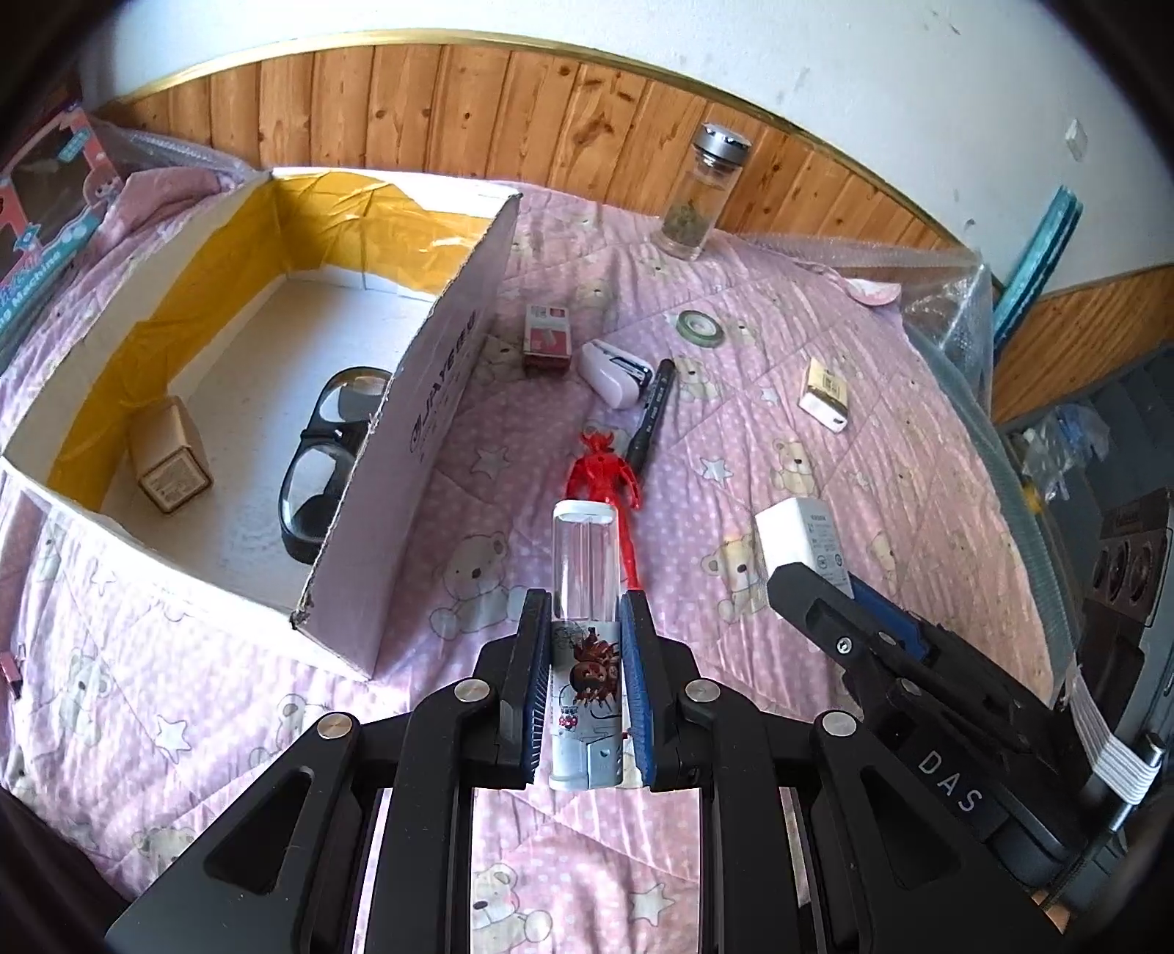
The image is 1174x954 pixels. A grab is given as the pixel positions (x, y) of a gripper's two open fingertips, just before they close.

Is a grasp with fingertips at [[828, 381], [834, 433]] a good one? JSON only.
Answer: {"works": true}

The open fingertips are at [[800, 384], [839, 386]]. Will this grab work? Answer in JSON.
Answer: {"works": false, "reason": "finger_hits_object"}

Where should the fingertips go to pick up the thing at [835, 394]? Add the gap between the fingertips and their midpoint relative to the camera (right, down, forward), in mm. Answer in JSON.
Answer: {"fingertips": [[790, 373], [850, 415]], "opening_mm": 85, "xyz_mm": [258, -99, 432]}

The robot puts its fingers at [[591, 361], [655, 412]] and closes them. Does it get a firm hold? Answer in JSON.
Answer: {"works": false, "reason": "finger_hits_object"}

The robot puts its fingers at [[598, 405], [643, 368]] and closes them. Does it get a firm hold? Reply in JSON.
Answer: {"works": true}

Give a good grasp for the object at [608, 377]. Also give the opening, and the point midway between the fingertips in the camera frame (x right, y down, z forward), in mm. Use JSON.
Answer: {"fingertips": [[577, 349], [632, 414]], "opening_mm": 76, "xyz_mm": [17, -84, 349]}

